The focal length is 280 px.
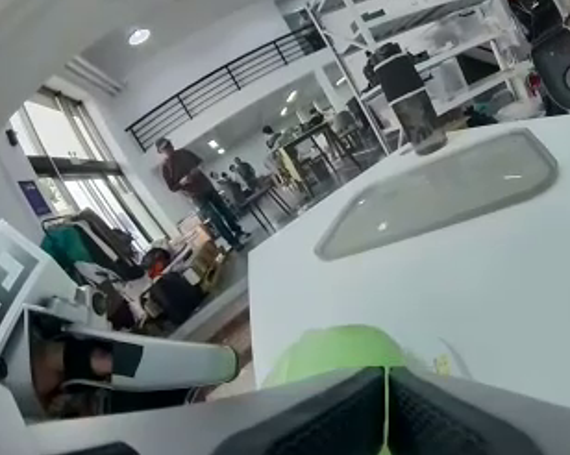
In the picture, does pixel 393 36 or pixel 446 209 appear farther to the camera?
pixel 393 36

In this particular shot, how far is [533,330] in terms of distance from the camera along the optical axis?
11.8 cm

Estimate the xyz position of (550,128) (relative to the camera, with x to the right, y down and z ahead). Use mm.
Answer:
(398, -165, 289)

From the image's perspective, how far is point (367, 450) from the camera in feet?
0.28

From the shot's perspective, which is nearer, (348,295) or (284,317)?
(348,295)

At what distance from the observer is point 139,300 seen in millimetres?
3026

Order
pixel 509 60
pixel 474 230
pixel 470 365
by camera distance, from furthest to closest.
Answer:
1. pixel 509 60
2. pixel 474 230
3. pixel 470 365

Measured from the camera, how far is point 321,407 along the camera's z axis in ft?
0.24

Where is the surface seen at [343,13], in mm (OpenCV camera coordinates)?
(357, -1792, 2001)

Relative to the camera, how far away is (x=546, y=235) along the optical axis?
0.16 metres

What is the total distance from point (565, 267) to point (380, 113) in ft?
7.86

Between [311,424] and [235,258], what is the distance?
3393 mm

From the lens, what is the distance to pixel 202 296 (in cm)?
270.3

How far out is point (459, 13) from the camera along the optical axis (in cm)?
173.9

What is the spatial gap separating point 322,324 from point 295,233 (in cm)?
38.3

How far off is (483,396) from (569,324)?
0.372ft

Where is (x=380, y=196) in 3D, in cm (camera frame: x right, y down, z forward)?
(17.1, -5.7, 49.1)

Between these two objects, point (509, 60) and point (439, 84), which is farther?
point (509, 60)

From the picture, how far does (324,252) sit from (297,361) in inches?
11.02

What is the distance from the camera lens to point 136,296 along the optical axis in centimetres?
301.2

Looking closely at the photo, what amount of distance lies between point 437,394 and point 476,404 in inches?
0.56

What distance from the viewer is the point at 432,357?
16.0 cm

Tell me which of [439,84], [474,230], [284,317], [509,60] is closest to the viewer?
[474,230]
